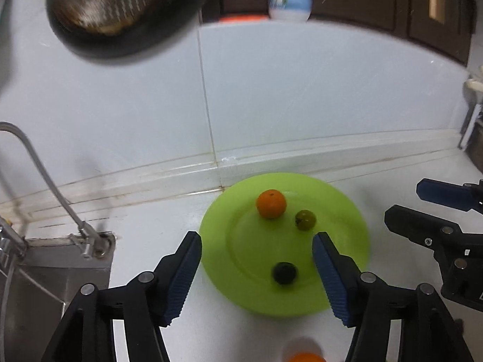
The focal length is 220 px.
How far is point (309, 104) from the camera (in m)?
0.30
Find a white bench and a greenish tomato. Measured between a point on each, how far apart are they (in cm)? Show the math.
White bench: pixel (140, 246), depth ≈ 26.9 cm
Greenish tomato: pixel (306, 220), depth ≈ 26.8 cm
Difference in the image plane ≈ 23.7 cm
Depth difference = 26.9 - 26.8 = 0.1 cm
Distance = √(difference in the image plane² + depth difference²) = √(23.7² + 0.1²) = 23.7 cm
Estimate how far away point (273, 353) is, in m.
0.17
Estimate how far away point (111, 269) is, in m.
0.24
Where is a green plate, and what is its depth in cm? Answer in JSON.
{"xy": [351, 240], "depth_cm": 25.3}
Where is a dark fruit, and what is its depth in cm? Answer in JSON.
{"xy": [285, 273], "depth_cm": 21.4}
